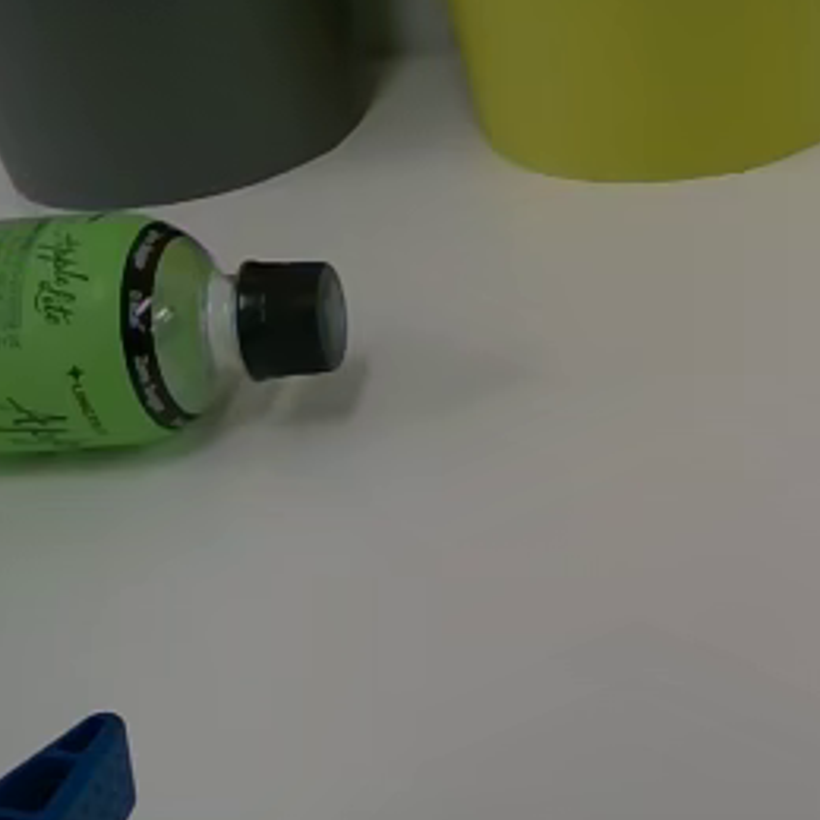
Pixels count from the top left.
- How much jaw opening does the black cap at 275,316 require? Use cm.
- 2.9 cm
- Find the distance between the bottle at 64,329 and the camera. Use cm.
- 30.6 cm
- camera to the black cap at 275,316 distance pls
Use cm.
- 32.0 cm
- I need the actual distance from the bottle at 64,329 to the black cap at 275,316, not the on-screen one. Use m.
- 0.051 m
